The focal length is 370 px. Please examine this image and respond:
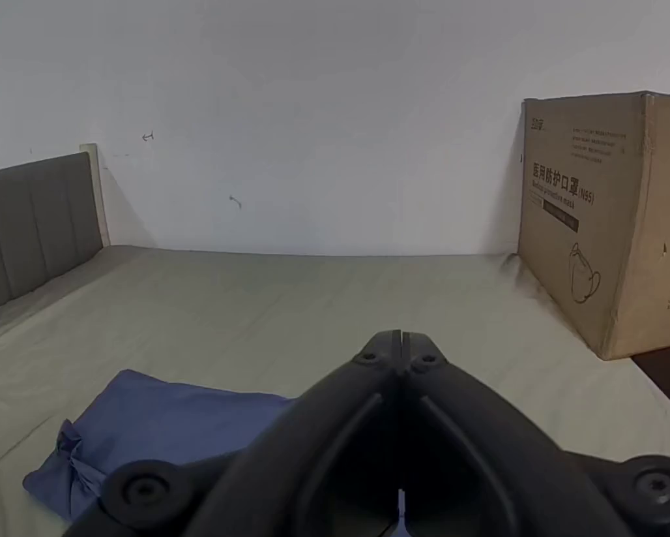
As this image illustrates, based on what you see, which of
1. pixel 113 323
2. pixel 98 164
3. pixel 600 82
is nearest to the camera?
pixel 113 323

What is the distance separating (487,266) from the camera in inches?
40.30

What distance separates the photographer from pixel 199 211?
123.0 centimetres

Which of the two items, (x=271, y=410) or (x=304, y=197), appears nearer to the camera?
(x=271, y=410)

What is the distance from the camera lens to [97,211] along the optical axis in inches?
49.30

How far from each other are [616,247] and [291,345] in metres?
0.637

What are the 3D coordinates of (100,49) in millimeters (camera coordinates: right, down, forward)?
(-922, -731, 1052)

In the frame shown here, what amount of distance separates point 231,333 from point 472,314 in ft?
1.733

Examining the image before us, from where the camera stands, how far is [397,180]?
1.090 meters

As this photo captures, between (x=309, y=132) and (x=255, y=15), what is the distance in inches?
16.40

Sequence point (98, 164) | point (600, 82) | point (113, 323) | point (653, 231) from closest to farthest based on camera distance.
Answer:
point (653, 231), point (113, 323), point (600, 82), point (98, 164)

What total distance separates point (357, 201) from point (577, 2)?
96.9cm

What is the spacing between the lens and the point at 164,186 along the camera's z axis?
121.8 centimetres

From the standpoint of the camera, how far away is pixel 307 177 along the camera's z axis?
1127 mm

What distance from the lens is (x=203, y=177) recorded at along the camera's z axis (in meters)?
1.181

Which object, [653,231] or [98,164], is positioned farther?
[98,164]

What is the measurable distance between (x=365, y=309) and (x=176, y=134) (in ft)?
2.789

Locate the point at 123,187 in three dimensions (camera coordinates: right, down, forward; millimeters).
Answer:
(-804, -256, 1247)

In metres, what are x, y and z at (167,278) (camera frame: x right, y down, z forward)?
(-0.493, 0.047, 1.047)

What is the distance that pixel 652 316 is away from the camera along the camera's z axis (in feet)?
1.711

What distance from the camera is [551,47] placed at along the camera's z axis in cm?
84.3

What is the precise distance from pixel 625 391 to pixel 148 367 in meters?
0.844

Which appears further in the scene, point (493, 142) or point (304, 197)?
point (304, 197)
